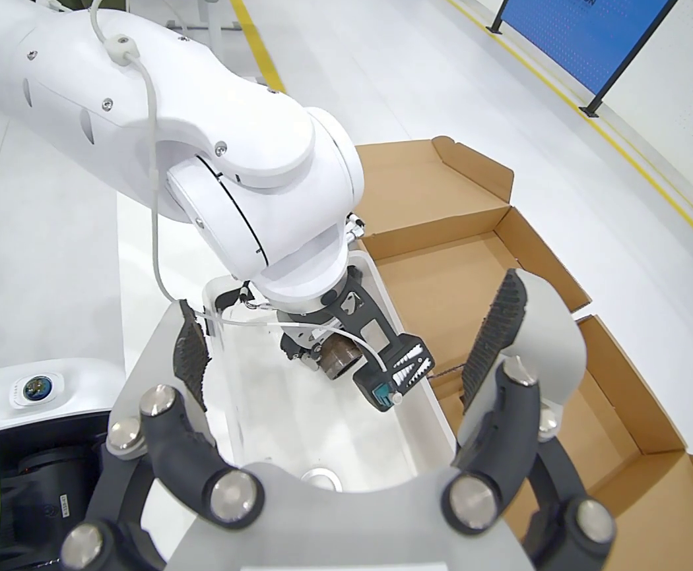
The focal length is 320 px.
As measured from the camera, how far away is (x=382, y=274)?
1.650 ft

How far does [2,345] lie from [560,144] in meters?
3.01

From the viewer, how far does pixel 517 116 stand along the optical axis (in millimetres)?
2176

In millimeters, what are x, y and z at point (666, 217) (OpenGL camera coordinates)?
(2109, 450, -1891)

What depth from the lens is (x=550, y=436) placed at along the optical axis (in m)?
0.08

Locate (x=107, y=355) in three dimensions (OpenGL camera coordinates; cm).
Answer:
(-73.6, -21.5, -97.1)

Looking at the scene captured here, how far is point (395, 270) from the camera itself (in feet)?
1.68

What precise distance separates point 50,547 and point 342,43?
2.93m

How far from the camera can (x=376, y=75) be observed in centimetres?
212.7

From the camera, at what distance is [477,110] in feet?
6.93

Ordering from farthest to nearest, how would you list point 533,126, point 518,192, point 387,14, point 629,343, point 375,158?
point 387,14
point 533,126
point 518,192
point 629,343
point 375,158

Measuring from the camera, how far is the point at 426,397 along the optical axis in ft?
1.04

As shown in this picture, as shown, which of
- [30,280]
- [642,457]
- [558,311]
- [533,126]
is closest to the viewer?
[558,311]

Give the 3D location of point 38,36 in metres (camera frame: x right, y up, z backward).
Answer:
(-0.158, 0.128, -0.149)

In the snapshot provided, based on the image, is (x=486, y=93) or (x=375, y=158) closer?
(x=375, y=158)

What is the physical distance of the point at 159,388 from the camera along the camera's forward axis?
8.1 cm

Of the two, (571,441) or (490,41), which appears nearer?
(571,441)

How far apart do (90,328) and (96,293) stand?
0.412 feet

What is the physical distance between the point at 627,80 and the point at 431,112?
5.657 ft

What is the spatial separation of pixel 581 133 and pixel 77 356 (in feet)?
10.45

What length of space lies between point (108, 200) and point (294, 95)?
45.75 inches

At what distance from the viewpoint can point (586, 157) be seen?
2.06 meters

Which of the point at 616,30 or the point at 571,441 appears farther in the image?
the point at 616,30
